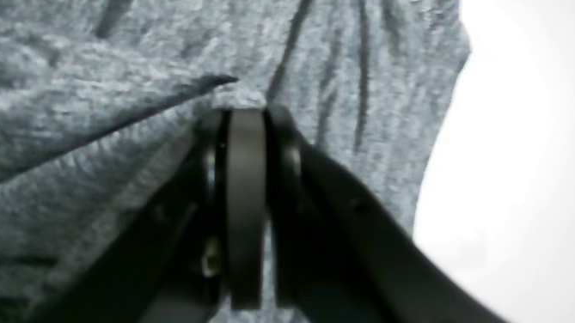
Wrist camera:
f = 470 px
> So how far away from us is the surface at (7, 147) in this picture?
Around 5.4in.
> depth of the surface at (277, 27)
I'd say 7.8in.
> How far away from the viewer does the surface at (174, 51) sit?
The surface at (174, 51) sits about 7.2in away.
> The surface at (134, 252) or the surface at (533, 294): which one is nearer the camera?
Going with the surface at (134, 252).
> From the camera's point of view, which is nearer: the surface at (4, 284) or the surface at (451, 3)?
Going with the surface at (4, 284).
